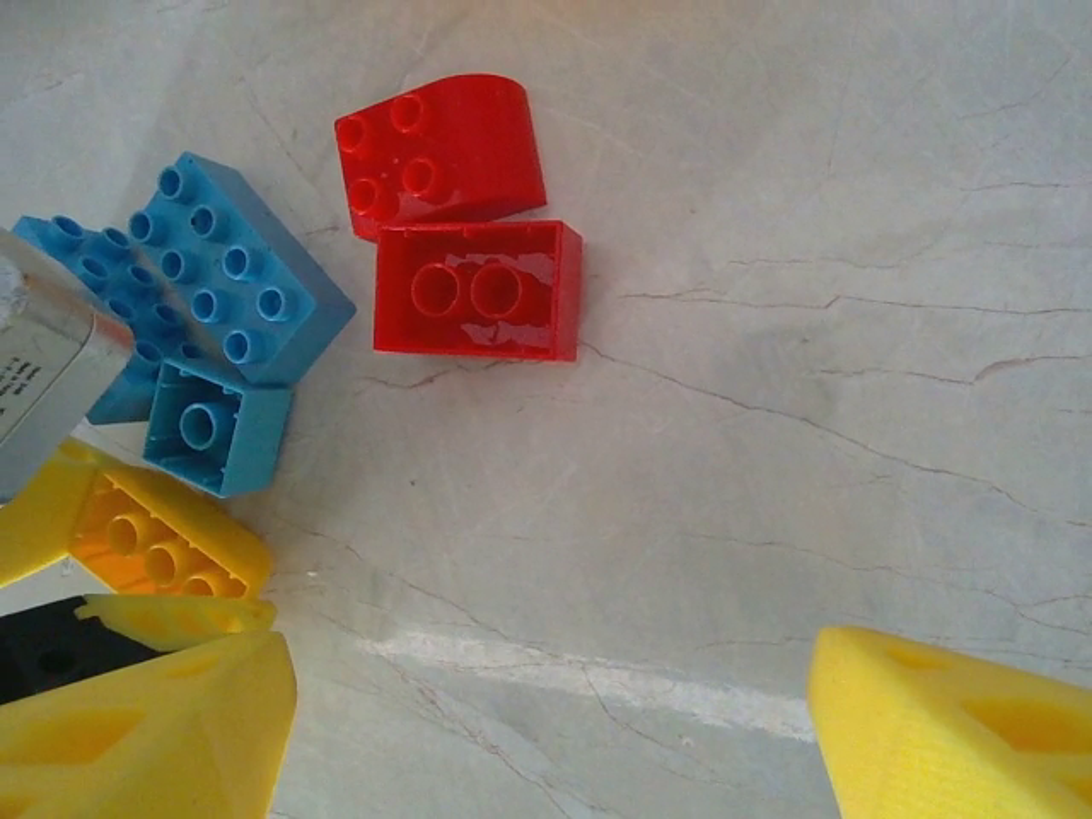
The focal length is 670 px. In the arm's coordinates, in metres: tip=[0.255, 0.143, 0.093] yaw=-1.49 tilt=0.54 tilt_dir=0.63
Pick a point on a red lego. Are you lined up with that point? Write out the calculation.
Red lego: at (446, 152)
Where the gripper would land: (643, 544)
Offset right in the picture ≈ -0.042 m
Offset up in the picture ≈ 0.098 m
Picture right, in the arm's axes = (cos(yaw), sin(yaw)) = (cos(-1.49), sin(-1.49)) = (0.081, -0.997)
Picture up, in the arm's axes = (-sin(yaw), cos(yaw)) = (0.997, 0.081)
Move = offset right × picture right + offset up × picture up = -0.042 × (0.081, -0.997) + 0.098 × (0.997, 0.081) = (0.094, 0.050) m
New position = tip + move = (0.255, 0.143) + (0.094, 0.050) = (0.349, 0.193) m
Length of the move = √(0.094² + 0.050²) = 0.106 m
Lined up (within 0.02 m)? 0.106 ≥ 0.02, so no
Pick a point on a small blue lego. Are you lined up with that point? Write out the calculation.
Small blue lego: at (214, 425)
Where the gripper would land: (643, 544)
Offset right in the picture ≈ -0.117 m
Offset up in the picture ≈ 0.032 m
Picture right, in the arm's axes = (cos(yaw), sin(yaw)) = (cos(-1.49), sin(-1.49)) = (0.081, -0.997)
Picture up, in the arm's axes = (-sin(yaw), cos(yaw)) = (0.997, 0.081)
Move = offset right × picture right + offset up × picture up = -0.117 × (0.081, -0.997) + 0.032 × (0.997, 0.081) = (0.022, 0.119) m
New position = tip + move = (0.255, 0.143) + (0.022, 0.119) = (0.277, 0.262) m
Length of the move = √(0.022² + 0.119²) = 0.121 m
Lined up (within 0.02 m)? 0.121 ≥ 0.02, so no
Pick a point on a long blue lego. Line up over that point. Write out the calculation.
Long blue lego: at (248, 280)
Where the gripper would land: (643, 544)
Offset right in the picture ≈ -0.104 m
Offset up in the picture ≈ 0.072 m
Picture right, in the arm's axes = (cos(yaw), sin(yaw)) = (cos(-1.49), sin(-1.49)) = (0.081, -0.997)
Picture up, in the arm's axes = (-sin(yaw), cos(yaw)) = (0.997, 0.081)
Move = offset right × picture right + offset up × picture up = -0.104 × (0.081, -0.997) + 0.072 × (0.997, 0.081) = (0.063, 0.110) m
New position = tip + move = (0.255, 0.143) + (0.063, 0.110) = (0.318, 0.253) m
Length of the move = √(0.063² + 0.110²) = 0.127 m
Lined up before the move (within 0.02 m)? 0.127 ≥ 0.02, so no
